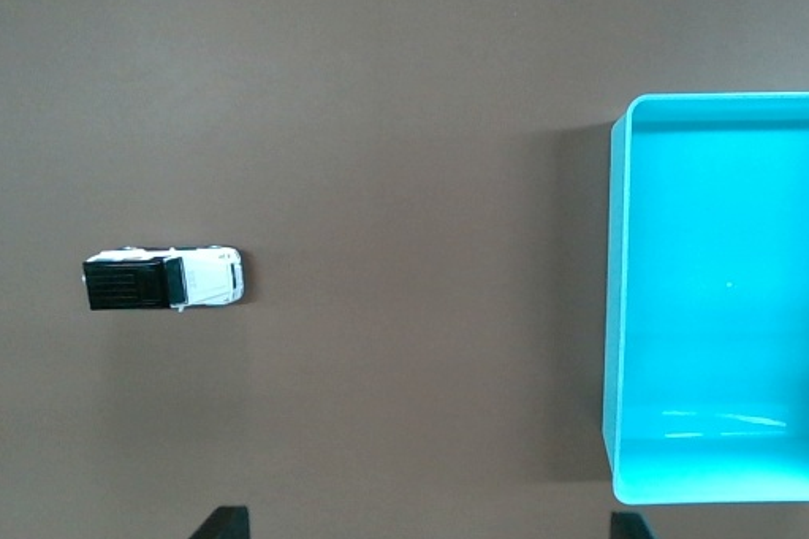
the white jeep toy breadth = 5 centimeters
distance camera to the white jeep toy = 53 centimeters
